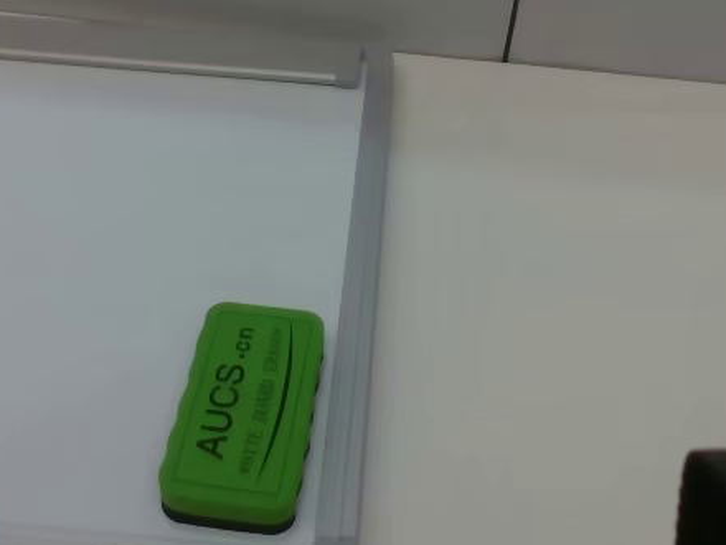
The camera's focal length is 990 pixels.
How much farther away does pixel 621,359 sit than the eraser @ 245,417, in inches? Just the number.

2.6

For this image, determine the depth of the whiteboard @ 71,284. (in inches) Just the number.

20.1

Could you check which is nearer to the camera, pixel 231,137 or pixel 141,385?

pixel 141,385

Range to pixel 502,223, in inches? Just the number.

22.2

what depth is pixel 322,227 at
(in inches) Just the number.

21.7

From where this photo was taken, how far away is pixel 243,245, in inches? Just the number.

21.2

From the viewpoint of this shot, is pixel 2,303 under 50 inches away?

yes

